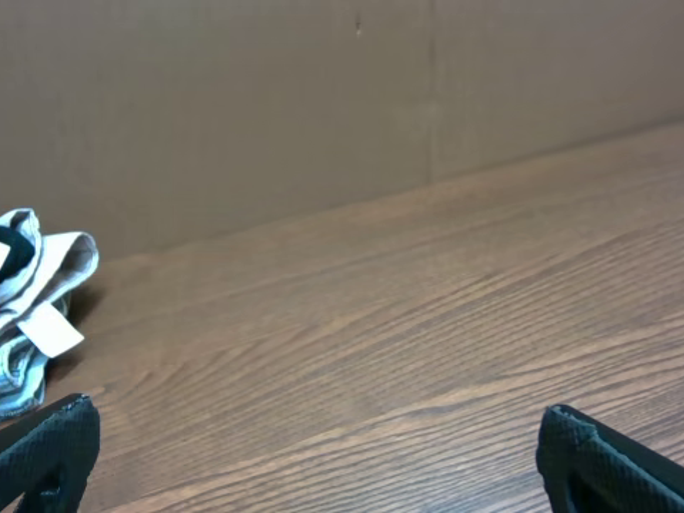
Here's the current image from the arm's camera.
Prompt: Where in the image do you see the brown cardboard wall, and how far from the camera (in metres)? Don't guess: give 'NOT_FOUND' if it isn't shown.
Response: <291, 99>, 0.564 m

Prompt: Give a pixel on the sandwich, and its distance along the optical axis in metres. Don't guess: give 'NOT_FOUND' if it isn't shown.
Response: NOT_FOUND

